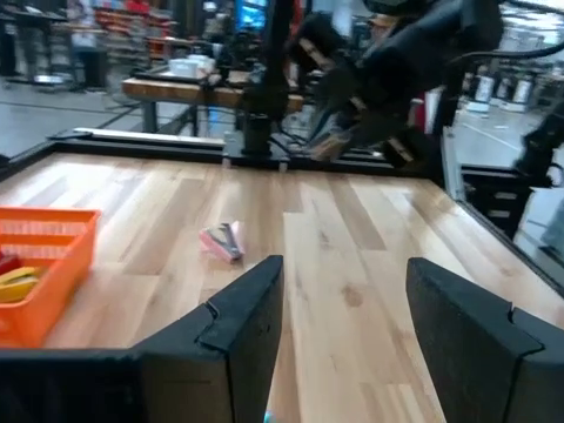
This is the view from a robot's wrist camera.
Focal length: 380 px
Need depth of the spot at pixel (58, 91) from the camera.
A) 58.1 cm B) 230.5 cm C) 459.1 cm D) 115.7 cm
C
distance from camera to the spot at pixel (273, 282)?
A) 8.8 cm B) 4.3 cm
A
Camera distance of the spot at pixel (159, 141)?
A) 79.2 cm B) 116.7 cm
A
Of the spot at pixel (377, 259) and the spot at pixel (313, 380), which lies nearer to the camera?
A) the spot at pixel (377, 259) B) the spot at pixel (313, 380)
B
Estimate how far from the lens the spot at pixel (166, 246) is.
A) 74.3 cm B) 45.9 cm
B
